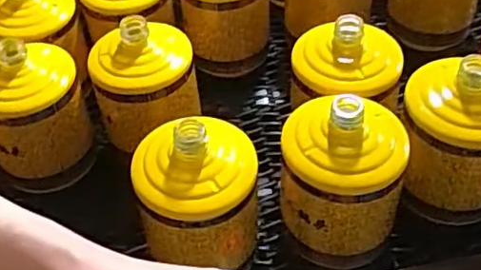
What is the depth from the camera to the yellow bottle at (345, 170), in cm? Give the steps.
Opposite edges: (345, 94), (345, 269)
True span across the view ~ 14.5 cm
Span in the image = 269 - 94 = 175 px
Focal length ~ 620 px
Distance from the camera = focal length * true span / span in the image = 620 * 14.5 / 175 = 51.4 cm
